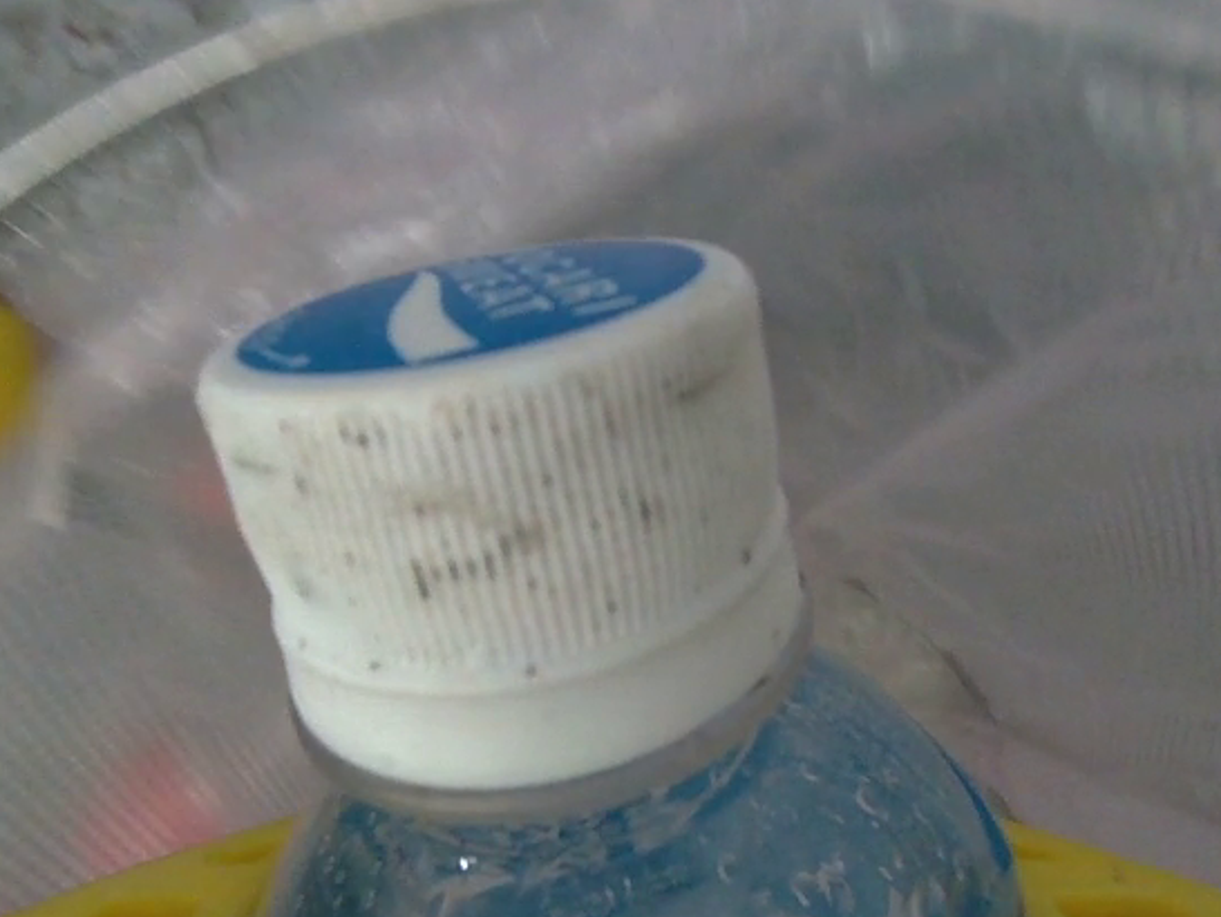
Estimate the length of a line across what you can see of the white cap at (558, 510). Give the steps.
True size ≈ 3.6 cm
Edge pixels: (262, 570), (778, 467)
Size in pixels = √((778 - 262)² + (570 - 467)²) = 526 px
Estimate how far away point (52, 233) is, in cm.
11.3
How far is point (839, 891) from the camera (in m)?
0.060
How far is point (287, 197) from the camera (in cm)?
10.8
